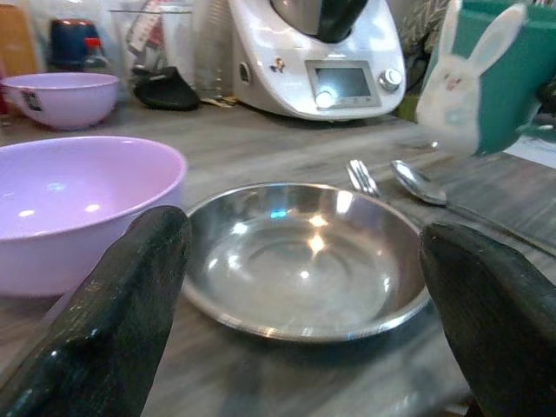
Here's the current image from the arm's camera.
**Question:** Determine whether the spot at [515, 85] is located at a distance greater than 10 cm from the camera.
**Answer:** yes

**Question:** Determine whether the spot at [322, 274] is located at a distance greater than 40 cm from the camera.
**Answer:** no

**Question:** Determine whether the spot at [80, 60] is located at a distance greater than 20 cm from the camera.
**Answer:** yes

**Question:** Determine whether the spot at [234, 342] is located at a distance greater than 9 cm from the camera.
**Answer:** yes

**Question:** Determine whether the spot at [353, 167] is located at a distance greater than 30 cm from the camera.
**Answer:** yes

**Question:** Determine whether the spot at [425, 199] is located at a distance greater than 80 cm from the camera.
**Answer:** no

